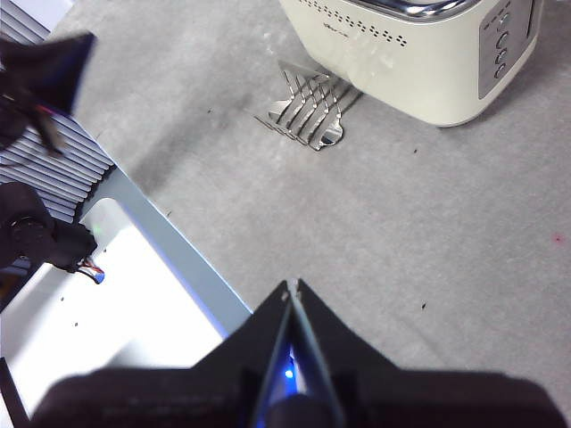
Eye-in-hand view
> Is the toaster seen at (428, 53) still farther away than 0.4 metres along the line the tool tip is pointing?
No
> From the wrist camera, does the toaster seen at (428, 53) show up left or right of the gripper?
Right
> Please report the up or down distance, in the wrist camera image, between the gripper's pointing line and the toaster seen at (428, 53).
Up: 0.074 metres
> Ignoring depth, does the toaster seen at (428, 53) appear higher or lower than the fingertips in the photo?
Higher
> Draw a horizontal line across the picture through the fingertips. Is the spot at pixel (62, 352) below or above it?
Below
